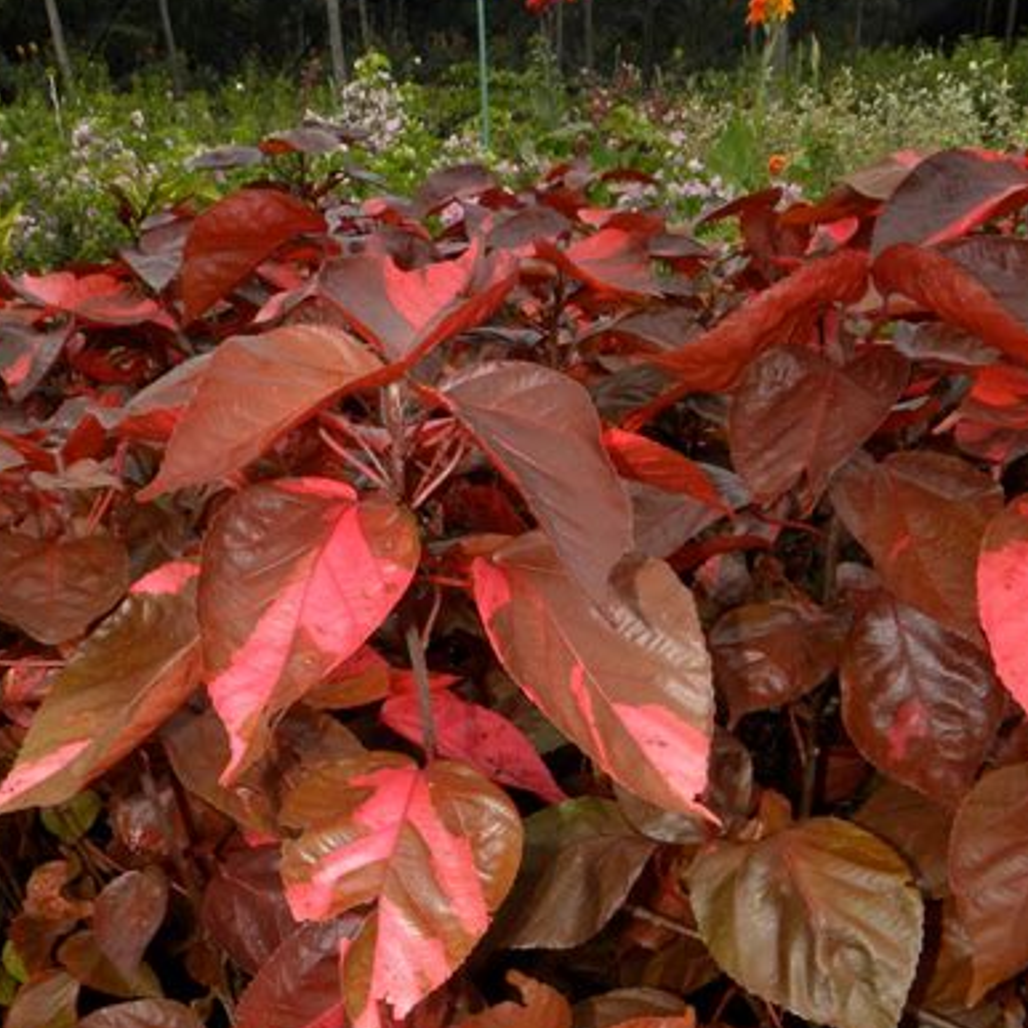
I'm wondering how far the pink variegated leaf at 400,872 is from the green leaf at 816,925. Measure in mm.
Looks like 231 millimetres.

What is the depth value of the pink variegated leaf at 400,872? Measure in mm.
It's roughly 938 millimetres from the lens.

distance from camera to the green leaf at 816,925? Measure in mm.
Roughly 1018 millimetres.

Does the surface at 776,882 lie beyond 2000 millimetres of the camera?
no

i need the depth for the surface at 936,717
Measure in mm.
Approximately 1024 millimetres.

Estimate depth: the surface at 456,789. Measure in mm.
Approximately 965 millimetres.

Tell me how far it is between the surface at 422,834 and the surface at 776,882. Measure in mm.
I'd say 207 millimetres.

